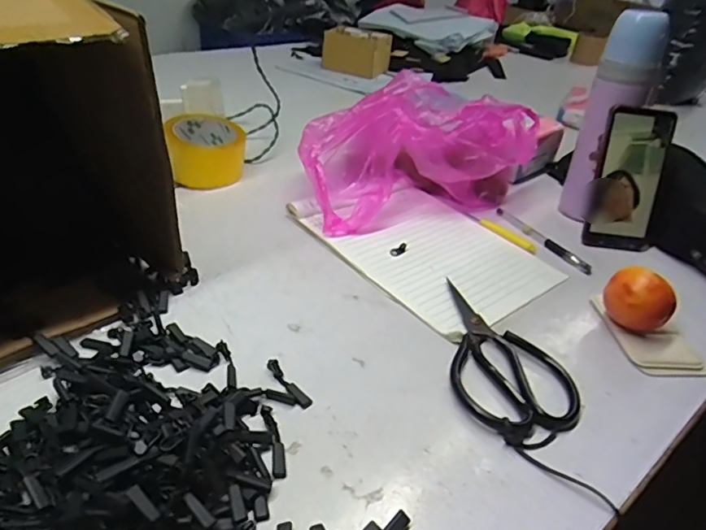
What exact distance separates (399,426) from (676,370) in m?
0.261

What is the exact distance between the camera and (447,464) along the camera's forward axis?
360mm

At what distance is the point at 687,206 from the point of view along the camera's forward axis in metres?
0.606

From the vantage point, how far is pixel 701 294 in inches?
21.99

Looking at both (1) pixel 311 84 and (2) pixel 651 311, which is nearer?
(2) pixel 651 311

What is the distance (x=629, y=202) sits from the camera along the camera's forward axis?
60.5cm

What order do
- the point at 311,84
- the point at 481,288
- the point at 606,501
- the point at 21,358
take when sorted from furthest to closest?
1. the point at 311,84
2. the point at 481,288
3. the point at 21,358
4. the point at 606,501

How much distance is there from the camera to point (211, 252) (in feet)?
1.790

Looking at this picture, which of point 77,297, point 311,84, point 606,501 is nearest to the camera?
point 606,501

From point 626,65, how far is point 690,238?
8.41 inches

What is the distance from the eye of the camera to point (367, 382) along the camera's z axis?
418mm

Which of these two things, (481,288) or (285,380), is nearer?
(285,380)

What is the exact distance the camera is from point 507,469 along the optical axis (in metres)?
0.359

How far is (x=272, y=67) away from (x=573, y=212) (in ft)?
2.706

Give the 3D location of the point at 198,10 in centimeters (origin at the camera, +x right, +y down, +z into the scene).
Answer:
(-71.0, -116.5, 233.9)

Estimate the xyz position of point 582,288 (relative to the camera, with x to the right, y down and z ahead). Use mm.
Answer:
(247, 26, 550)

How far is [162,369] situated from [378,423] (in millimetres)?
176

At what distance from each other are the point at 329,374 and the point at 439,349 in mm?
103

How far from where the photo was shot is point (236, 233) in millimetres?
587

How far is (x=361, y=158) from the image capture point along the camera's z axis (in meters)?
0.604

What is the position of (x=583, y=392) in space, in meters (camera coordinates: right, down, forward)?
(0.189, 0.105, 0.419)

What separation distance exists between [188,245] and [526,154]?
1.371 ft

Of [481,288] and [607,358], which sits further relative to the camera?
[481,288]
